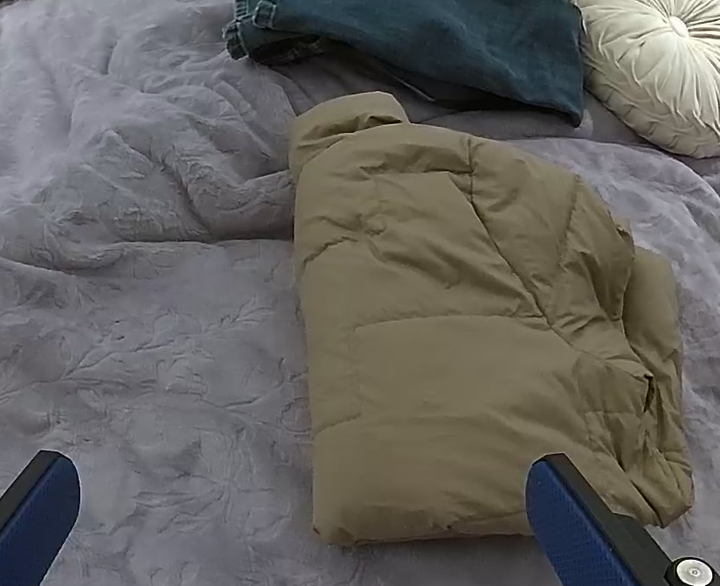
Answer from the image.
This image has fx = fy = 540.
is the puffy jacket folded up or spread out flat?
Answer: folded up
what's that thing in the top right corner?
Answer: it's a round cream cushion with a pleated cover and a button in the middle.
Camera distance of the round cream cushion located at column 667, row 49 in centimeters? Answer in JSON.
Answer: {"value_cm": 56.8}
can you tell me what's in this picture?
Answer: a folded tan puffy jacket lies on a greyish purple plush blanket, with some dark blue-green denim and a round cream cushion behind it and two blue gripper fingers at the bottom.
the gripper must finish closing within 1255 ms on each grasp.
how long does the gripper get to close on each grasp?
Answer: it gets up to 1255 ms to close.
